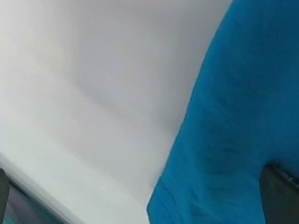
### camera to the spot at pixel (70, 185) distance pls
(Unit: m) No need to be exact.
0.26

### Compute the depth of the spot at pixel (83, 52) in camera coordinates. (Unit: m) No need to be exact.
0.17

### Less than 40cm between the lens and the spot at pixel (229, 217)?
yes

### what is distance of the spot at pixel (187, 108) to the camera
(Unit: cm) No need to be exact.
15

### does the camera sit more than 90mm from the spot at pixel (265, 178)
yes

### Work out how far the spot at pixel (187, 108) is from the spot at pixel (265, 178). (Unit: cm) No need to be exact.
3

